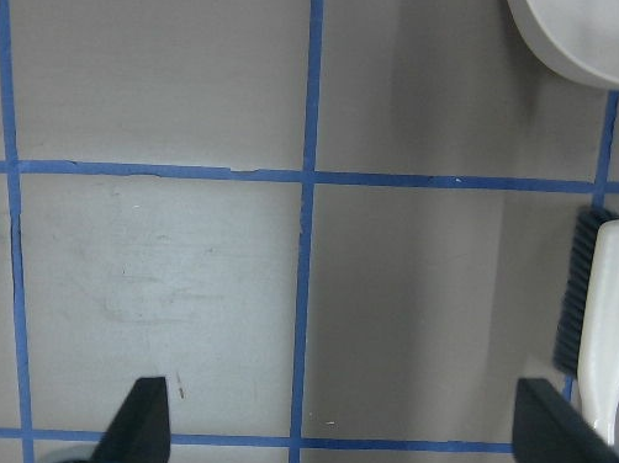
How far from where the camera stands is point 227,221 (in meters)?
0.470

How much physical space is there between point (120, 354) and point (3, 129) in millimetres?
204

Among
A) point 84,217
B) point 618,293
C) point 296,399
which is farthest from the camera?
point 296,399

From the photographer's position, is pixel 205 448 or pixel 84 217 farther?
pixel 205 448

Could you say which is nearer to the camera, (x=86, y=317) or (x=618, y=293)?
(x=618, y=293)

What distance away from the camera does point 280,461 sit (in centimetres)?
50.9

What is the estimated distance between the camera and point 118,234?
1.540 feet

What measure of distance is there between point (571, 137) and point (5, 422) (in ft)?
1.758

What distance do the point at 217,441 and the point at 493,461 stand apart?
0.249 m

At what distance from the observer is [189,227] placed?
470 millimetres

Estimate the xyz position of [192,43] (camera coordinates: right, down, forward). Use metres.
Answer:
(-0.089, -0.144, 0.446)

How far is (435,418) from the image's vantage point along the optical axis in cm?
50.6

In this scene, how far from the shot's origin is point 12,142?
0.454m

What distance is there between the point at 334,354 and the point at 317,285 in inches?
2.49

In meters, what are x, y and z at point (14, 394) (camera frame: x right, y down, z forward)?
(-0.256, 0.142, 0.491)

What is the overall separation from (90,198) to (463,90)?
309 millimetres

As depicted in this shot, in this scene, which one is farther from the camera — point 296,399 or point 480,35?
point 296,399

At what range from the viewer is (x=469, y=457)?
0.514 metres

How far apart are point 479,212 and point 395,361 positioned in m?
0.145

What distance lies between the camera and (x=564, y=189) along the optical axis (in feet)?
1.556

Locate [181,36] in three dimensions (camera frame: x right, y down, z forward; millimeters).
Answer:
(-98, -149, 444)

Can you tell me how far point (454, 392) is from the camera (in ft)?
1.650

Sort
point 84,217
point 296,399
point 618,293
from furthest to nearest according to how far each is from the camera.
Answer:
point 296,399 > point 84,217 > point 618,293
